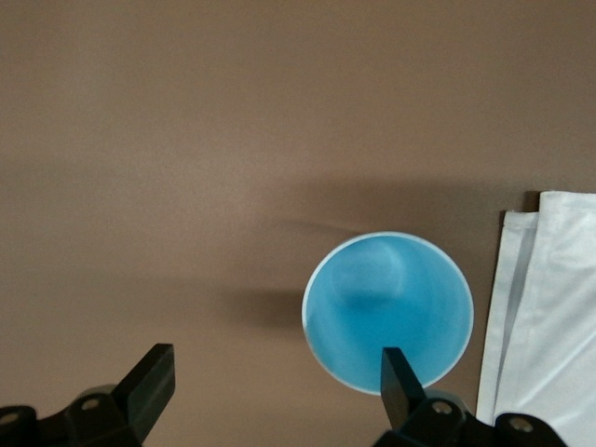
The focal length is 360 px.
what is distance of the spot at pixel (155, 397) to the camera
roughly 13.3 cm
Camera distance of the spot at pixel (423, 59)?
roughly 23.2 cm
Depth estimate for the spot at pixel (2, 303), please.
roughly 26.3 cm
Distance, the spot at pixel (155, 397) to the spot at pixel (423, 59)?
roughly 23.9 cm
What's the camera's distance to the spot at pixel (214, 301)?
roughly 25.4 cm
